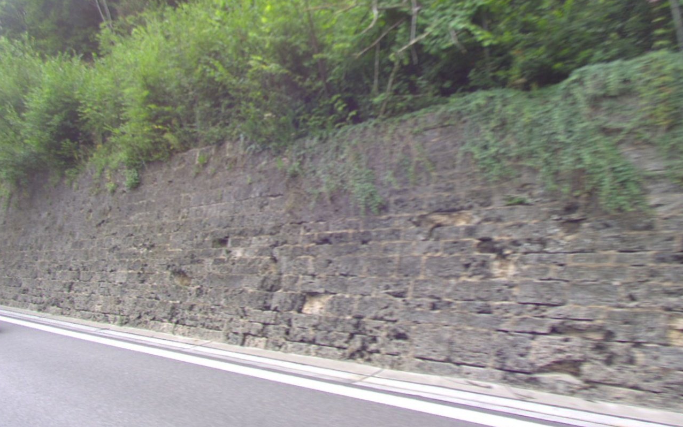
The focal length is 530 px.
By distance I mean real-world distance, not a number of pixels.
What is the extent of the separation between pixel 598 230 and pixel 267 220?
5.61 metres

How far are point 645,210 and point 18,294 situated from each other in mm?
18536

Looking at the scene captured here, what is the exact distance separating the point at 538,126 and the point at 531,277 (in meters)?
1.78

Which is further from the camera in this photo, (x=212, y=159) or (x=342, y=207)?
(x=212, y=159)

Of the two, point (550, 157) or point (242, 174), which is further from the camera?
point (242, 174)

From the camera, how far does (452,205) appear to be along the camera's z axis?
6.83m

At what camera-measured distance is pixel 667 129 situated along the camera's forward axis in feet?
17.3

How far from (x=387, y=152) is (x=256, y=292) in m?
3.26

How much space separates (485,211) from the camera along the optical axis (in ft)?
21.1

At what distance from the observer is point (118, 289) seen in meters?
12.7

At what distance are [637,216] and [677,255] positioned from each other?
547mm

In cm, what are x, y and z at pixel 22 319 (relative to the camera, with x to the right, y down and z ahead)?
(-840, 274, 1428)

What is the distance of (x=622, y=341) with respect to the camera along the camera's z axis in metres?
5.00

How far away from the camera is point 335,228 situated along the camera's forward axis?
812 cm

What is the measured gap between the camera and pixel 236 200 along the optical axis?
10.3m

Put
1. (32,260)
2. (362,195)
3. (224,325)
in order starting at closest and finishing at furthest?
1. (362,195)
2. (224,325)
3. (32,260)

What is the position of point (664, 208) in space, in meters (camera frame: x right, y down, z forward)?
(3.13, -0.04, 5.06)

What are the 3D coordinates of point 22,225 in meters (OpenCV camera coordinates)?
(-11.34, 0.44, 19.57)

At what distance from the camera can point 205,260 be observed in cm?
1039

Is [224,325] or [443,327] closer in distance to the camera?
[443,327]

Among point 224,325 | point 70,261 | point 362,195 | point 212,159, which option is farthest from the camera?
point 70,261

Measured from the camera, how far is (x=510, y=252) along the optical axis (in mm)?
6173

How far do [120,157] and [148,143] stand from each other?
5.73ft
